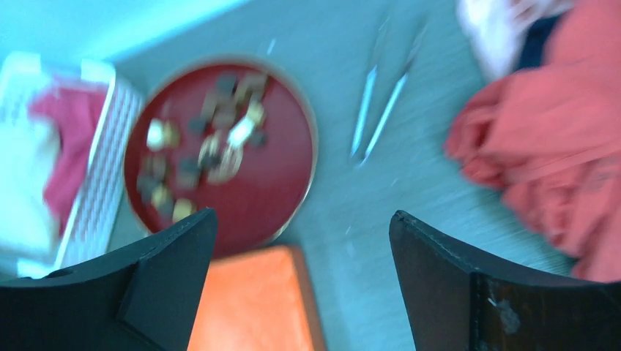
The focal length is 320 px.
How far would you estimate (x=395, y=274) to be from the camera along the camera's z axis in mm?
402

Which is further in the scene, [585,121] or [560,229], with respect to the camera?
[560,229]

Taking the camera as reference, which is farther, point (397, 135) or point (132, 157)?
point (132, 157)

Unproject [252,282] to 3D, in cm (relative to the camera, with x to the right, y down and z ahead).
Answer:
(-6.3, 12.0, 36.6)

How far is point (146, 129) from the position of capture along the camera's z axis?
0.503 meters

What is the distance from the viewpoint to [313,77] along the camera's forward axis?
0.476 meters

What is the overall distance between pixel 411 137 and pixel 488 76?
0.126 m

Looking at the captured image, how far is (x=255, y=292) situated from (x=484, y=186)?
30.7cm

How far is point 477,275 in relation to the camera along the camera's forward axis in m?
0.075

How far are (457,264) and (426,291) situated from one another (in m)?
0.025

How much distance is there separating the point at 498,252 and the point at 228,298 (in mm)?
328

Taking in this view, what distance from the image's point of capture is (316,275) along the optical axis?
42.2cm

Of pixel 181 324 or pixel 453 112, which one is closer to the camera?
pixel 181 324

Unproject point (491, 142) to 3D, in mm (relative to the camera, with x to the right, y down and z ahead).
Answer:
(187, -37, 318)

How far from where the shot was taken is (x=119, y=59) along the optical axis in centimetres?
56.1

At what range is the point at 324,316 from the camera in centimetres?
41.0

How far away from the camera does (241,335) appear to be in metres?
0.358
